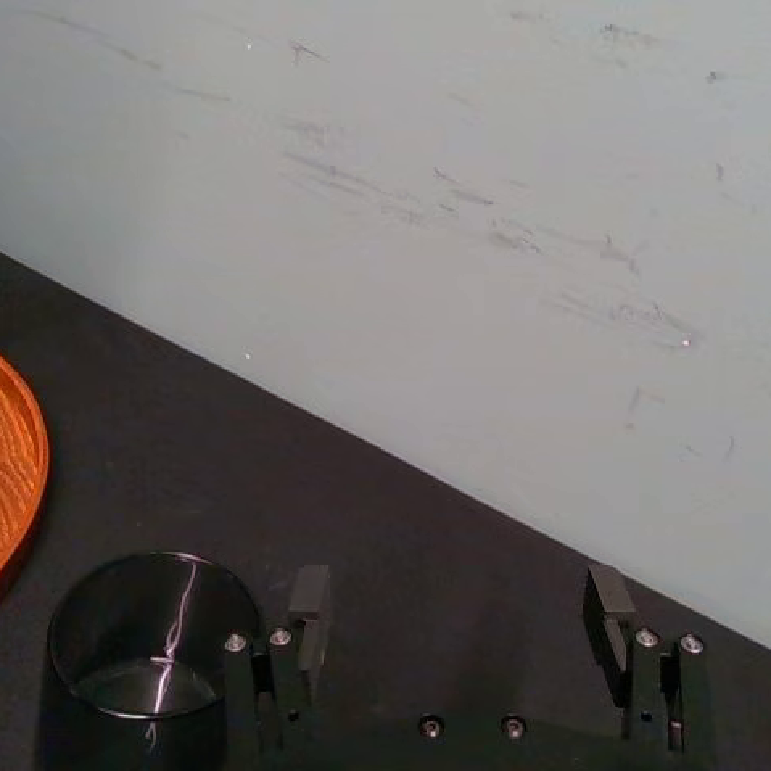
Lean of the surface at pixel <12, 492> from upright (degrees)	85
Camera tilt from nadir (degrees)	64
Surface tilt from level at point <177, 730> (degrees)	90
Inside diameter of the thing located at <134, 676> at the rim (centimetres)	6
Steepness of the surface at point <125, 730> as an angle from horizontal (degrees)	89
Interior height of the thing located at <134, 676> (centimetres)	6
